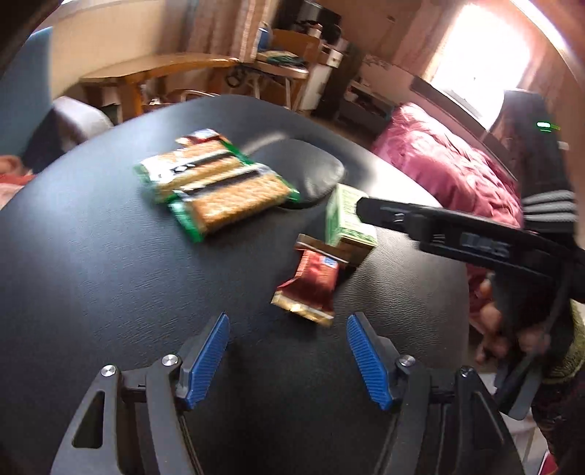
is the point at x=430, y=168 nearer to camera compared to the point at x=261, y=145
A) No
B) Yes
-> A)
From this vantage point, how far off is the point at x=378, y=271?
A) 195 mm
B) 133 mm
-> A)
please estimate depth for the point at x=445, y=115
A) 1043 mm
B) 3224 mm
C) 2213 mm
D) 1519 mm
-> D)
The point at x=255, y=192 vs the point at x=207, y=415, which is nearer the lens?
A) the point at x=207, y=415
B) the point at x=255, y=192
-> A)
